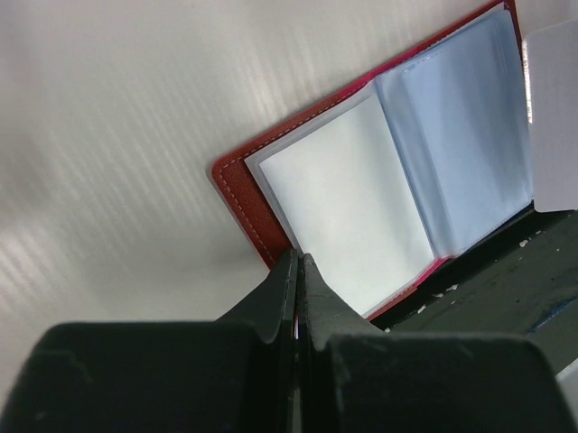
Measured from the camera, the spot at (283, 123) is 0.137 meters away.
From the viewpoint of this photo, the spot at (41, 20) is 0.104 meters away.
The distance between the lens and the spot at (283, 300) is 0.092 meters.
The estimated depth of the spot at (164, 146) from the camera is 0.124 meters.
